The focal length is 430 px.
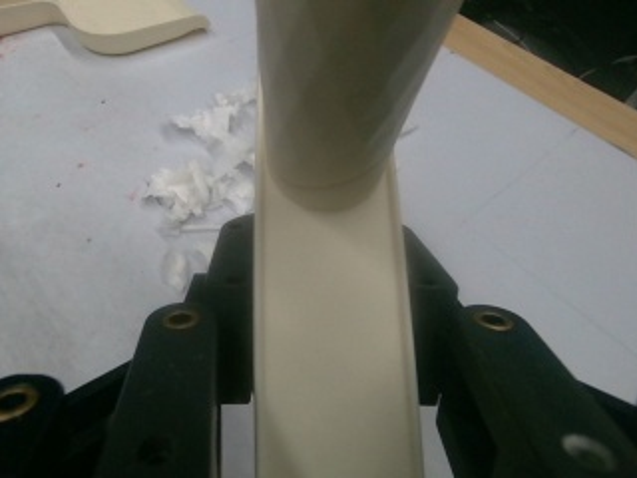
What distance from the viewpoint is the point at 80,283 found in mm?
213

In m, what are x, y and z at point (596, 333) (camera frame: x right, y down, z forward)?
(0.146, 0.050, 0.242)

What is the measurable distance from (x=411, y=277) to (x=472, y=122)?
279 mm

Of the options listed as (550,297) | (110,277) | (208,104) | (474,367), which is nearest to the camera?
(474,367)

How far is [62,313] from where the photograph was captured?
7.97 inches

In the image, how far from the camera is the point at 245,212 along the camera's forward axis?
10.05 inches

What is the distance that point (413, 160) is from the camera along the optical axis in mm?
301

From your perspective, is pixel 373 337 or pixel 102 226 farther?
pixel 102 226

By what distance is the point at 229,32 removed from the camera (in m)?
0.364

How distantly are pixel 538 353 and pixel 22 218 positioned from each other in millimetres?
260

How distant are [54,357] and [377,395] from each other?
0.588 feet

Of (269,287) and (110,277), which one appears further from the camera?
(110,277)

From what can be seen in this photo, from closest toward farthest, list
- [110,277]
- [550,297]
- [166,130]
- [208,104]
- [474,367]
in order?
[474,367]
[110,277]
[550,297]
[166,130]
[208,104]

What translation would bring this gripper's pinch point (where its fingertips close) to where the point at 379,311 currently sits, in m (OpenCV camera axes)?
(0.013, 0.007, -0.033)

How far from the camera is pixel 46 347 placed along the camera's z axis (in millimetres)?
192

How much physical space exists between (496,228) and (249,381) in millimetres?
236

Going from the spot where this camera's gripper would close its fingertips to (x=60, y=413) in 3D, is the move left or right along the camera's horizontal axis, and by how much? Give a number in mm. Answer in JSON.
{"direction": "left", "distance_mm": 33}

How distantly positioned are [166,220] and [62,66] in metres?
0.174

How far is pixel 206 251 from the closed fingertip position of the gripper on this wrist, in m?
0.137

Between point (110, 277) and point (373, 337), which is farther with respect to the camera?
point (110, 277)

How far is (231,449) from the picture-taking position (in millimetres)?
181

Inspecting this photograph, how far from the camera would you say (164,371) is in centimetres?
5.9

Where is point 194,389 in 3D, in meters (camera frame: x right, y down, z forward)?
(-0.017, 0.020, 0.056)

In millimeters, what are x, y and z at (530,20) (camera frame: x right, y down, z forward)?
(808, -837, 1732)

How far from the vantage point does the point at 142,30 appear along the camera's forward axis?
0.321 m

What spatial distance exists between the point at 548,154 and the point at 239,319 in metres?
0.312

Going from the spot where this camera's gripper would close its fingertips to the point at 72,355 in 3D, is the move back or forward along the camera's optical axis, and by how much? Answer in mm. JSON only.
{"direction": "forward", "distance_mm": 79}
